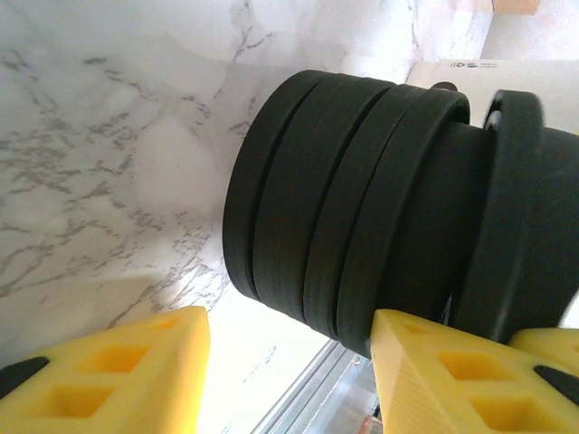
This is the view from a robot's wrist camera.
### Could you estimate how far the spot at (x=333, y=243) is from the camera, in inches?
3.5 inches.

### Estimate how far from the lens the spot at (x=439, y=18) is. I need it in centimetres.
25.9 centimetres.

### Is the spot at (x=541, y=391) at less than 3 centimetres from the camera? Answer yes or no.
No.

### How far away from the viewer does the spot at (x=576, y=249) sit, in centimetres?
7.3 centimetres.

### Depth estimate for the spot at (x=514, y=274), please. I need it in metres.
0.070 metres.

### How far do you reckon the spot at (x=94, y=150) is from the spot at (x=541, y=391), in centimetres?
8.6 centimetres.

